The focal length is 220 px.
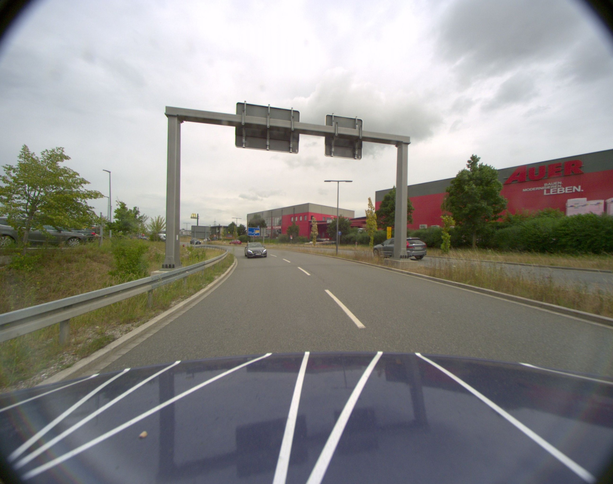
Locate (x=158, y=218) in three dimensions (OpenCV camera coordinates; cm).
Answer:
(-2563, -446, 3700)

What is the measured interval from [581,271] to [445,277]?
6.52 m

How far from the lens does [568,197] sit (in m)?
26.6

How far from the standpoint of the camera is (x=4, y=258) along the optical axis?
8.68 m

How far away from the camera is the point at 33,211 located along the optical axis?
8.75m

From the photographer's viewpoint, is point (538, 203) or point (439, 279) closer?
point (439, 279)

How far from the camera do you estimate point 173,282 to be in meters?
6.13

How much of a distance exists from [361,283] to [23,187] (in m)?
13.1

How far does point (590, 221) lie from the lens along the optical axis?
48.4ft

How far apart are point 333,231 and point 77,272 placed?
3824 centimetres

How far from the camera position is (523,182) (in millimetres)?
29578

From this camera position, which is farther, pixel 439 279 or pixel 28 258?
pixel 28 258

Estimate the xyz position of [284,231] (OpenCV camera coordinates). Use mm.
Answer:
(-8047, -4304, 73337)

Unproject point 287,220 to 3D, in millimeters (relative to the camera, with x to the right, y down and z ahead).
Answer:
(-6691, -8028, 71702)

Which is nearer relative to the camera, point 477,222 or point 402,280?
point 402,280

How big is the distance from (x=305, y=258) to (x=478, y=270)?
1276 cm

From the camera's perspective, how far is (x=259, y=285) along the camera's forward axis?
8.43 m

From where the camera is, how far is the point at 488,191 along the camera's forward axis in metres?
21.8

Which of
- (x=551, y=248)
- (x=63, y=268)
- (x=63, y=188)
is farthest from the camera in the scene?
(x=551, y=248)

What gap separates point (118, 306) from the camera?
13.2 feet

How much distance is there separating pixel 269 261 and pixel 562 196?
37044 millimetres

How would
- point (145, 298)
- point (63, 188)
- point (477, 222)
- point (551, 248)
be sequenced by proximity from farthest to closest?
point (477, 222), point (551, 248), point (63, 188), point (145, 298)

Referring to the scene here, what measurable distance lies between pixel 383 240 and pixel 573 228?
21095mm
